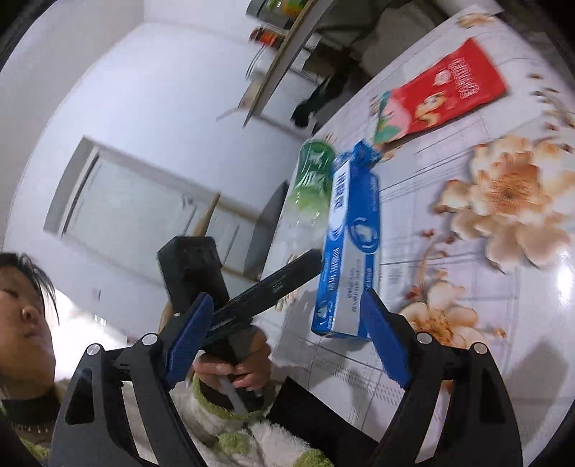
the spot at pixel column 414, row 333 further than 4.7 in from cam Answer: No
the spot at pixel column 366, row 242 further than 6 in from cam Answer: Yes
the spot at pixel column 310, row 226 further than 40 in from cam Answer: No
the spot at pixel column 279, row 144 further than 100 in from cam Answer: No
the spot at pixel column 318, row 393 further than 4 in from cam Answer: Yes
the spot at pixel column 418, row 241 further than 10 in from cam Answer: No
